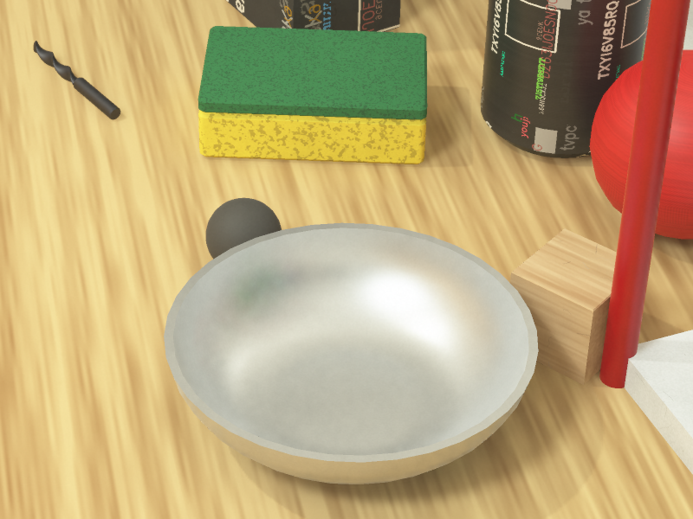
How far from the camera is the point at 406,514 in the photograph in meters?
0.603

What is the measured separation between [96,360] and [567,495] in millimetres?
169

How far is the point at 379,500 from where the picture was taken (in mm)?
607

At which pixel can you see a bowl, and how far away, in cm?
[351,351], 65.9 cm

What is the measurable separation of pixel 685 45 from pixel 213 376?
0.304 meters

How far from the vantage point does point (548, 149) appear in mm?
755

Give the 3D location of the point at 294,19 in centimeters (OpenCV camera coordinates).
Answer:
(-2.2, -10.1, 80.6)

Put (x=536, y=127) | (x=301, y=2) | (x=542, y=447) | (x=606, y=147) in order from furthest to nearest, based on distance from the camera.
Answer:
(x=301, y=2)
(x=536, y=127)
(x=606, y=147)
(x=542, y=447)

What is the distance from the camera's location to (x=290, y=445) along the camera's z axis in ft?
2.036

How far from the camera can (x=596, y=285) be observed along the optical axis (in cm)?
64.4

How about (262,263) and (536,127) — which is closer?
(262,263)

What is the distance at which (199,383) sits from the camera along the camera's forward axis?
0.625 m

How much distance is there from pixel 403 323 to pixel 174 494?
10.8cm

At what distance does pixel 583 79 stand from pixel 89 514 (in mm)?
265

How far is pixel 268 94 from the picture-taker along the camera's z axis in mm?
745

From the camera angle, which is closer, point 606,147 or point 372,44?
point 606,147

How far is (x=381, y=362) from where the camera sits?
2.148ft

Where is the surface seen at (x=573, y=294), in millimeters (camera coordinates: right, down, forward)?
(76, 12, 640)
